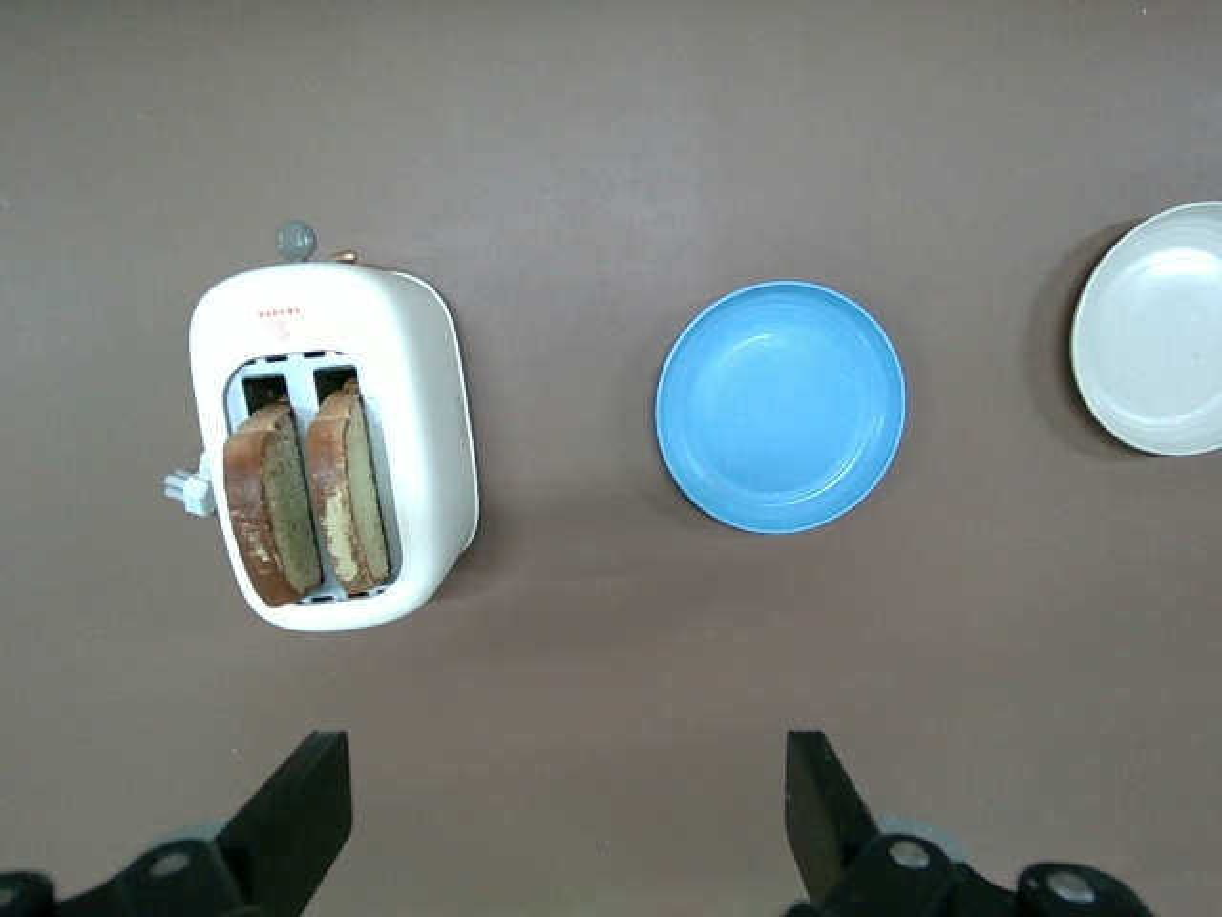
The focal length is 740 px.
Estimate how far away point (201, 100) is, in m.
0.544
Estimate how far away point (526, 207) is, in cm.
56.8
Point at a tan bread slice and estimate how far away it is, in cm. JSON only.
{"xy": [264, 476], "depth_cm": 38.2}
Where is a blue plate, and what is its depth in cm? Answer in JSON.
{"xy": [783, 381], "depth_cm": 59.4}
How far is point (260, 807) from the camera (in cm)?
11.9
